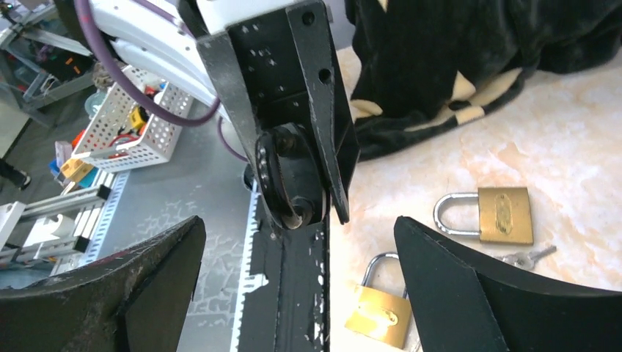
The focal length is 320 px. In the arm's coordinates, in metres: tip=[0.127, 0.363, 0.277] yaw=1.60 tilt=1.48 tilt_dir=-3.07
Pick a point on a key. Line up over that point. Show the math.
Key: at (527, 260)
Going straight down, the gripper lands at: (302, 221)
Gap right in the image ~ 0.148 m
Gap up in the image ~ 0.048 m, after correcting for the viewing angle (in raw pixels, the point is below the landing spot)
Image right, in the arm's axes = (cos(yaw), sin(yaw)) = (cos(1.60), sin(1.60)) = (-0.029, 1.000)
Image up, in the arm's axes = (-sin(yaw), cos(yaw)) = (-1.000, -0.029)
Move = gap right * image right + gap up * image up = 0.148 * (-0.029, 1.000) + 0.048 * (-1.000, -0.029) = (-0.052, 0.147) m
New position = tip + move = (0.127, 0.363) + (-0.052, 0.147) = (0.075, 0.510) m
Distance to move = sqrt((-0.052)**2 + 0.147**2) = 0.156 m
Lined up to begin with (within 0.02 m)? 0.156 >= 0.02, so no
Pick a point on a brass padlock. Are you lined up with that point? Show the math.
Brass padlock: at (506, 227)
Going straight down, the gripper lands at: (302, 221)
Gap right in the image ~ 0.137 m
Gap up in the image ~ 0.082 m
Image right, in the arm's axes = (cos(yaw), sin(yaw)) = (cos(1.60), sin(1.60)) = (-0.029, 1.000)
Image up, in the arm's axes = (-sin(yaw), cos(yaw)) = (-1.000, -0.029)
Move = gap right * image right + gap up * image up = 0.137 * (-0.029, 1.000) + 0.082 * (-1.000, -0.029) = (-0.086, 0.135) m
New position = tip + move = (0.127, 0.363) + (-0.086, 0.135) = (0.041, 0.498) m
Distance to move = sqrt((-0.086)**2 + 0.135**2) = 0.160 m
Lined up (within 0.02 m)? 0.160 >= 0.02, so no
